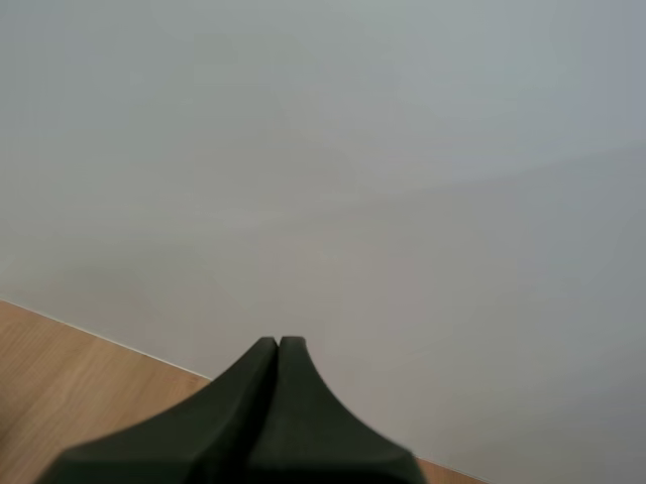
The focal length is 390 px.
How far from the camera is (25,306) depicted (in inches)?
19.34

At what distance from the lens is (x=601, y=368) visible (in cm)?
36.1

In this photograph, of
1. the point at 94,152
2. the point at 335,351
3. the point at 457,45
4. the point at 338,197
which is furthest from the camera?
the point at 335,351

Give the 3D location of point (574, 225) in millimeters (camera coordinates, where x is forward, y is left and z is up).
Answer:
(291, -187, 15)

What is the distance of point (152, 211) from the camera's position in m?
0.362

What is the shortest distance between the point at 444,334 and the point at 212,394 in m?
0.334

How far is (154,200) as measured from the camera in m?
0.354

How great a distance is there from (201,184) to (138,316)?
21.4 cm

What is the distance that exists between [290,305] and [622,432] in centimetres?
36.9

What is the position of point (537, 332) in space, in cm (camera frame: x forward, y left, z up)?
(35.2, -19.2, -7.8)

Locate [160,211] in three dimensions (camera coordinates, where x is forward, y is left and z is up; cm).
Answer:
(36.0, 15.2, 3.2)

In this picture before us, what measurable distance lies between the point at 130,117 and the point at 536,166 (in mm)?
311

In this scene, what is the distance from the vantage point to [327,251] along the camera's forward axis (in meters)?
0.348

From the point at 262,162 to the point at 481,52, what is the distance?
17.2 centimetres

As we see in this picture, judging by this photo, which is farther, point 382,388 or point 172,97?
point 382,388

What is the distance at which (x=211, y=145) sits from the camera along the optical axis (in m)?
0.312

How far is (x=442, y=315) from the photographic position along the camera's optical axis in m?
0.363

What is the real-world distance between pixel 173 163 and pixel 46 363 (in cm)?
30.8

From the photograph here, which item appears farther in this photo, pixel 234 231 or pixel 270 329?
pixel 270 329

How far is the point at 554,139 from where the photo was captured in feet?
0.856

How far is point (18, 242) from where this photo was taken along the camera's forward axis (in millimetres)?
426

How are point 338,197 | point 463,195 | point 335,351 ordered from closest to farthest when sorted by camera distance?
point 463,195 < point 338,197 < point 335,351

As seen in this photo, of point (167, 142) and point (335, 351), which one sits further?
point (335, 351)
